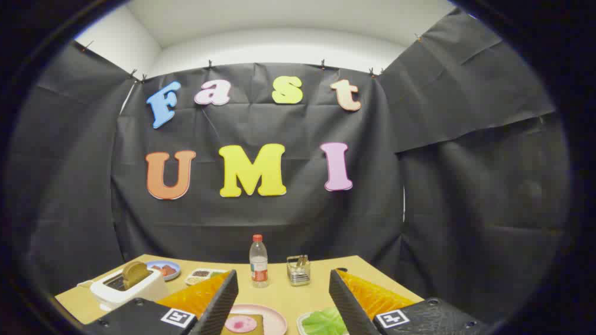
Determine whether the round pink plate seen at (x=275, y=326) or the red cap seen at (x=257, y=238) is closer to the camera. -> the round pink plate
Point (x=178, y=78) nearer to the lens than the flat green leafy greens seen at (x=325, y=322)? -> no
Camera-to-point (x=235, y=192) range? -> 95.6 centimetres
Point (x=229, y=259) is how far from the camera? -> 85.1 centimetres
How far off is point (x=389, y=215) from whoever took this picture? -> 98.7 centimetres
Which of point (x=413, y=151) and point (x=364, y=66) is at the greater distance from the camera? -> point (x=364, y=66)
